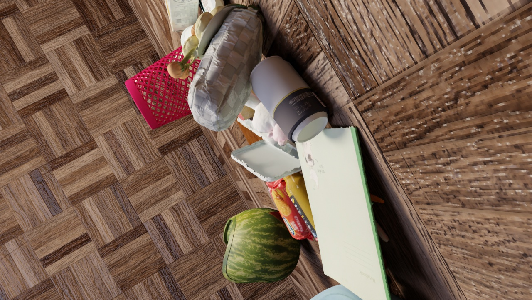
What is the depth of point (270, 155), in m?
0.678
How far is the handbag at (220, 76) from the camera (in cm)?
56.4
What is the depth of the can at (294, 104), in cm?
51.9
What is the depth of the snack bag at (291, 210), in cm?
85.7
